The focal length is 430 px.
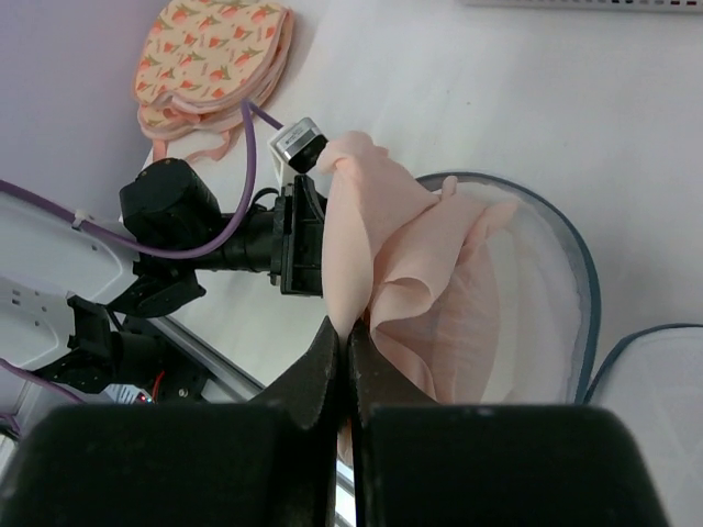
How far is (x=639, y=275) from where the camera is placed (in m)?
0.304

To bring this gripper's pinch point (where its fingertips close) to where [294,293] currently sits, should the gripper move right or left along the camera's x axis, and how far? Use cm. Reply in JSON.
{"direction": "left", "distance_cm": 4.2}

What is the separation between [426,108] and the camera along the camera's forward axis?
444mm

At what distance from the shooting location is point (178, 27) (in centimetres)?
67.1

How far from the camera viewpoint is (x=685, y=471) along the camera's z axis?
10.40 inches

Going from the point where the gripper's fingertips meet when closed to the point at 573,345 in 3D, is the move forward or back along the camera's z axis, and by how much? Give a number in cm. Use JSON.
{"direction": "forward", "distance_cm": 16.6}

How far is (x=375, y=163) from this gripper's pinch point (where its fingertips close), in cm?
5.6

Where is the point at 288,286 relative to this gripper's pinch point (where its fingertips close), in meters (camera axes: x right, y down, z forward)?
(-0.047, -0.004, 0.192)

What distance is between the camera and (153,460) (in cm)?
3.1

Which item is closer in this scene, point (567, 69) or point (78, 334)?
point (567, 69)

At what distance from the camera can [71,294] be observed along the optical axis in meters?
0.442

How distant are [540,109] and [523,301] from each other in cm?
17.3

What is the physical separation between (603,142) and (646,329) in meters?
0.151

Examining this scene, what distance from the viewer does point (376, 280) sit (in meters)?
0.134

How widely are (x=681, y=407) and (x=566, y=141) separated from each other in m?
0.216

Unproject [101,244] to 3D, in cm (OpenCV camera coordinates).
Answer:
(-20.0, -1.7, 34.4)

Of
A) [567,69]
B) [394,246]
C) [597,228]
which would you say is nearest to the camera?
[394,246]

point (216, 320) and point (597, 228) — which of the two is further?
point (216, 320)

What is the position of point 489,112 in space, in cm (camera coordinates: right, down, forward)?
(13.2, -14.4, 40.4)

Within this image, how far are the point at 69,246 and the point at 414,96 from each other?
0.354 m

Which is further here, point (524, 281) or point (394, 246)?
point (524, 281)

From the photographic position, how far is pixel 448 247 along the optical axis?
0.147 meters

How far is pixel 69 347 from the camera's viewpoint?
16.26 inches

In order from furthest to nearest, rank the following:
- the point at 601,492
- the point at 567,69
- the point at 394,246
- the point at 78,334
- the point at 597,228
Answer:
the point at 78,334 → the point at 567,69 → the point at 597,228 → the point at 394,246 → the point at 601,492

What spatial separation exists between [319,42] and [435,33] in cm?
17.3

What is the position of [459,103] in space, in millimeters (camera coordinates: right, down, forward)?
(109, -160, 424)

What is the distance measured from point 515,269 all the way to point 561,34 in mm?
223
